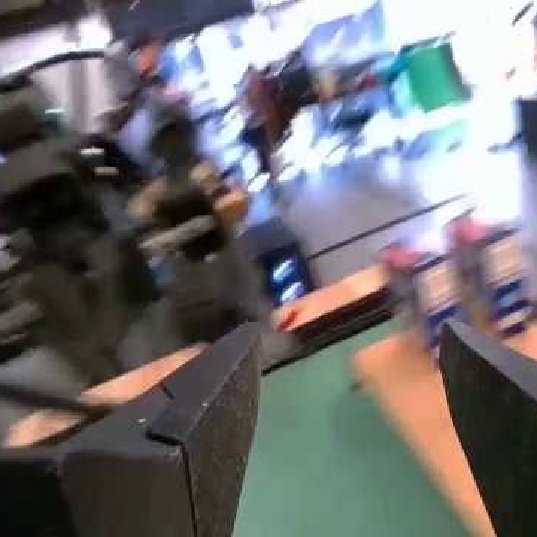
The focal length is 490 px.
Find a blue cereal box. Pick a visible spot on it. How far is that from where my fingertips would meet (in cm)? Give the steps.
Where the fingertips would meet: at (364, 347), depth ≈ 10.9 cm
Blue cereal box: at (419, 269), depth ≈ 45.7 cm
Ahead = object depth − fingertip depth = 45.7 − 10.9 = 34.8 cm
Right of the fingertips ≈ 8.6 cm
Down from the fingertips ≈ -1.4 cm
Total distance = √(ahead² + right² + down²) = √(34.8² + 8.6² + (-1.4)²) = 35.9 cm
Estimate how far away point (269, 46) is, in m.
3.440
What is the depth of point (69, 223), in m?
0.313
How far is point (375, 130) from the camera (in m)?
3.907
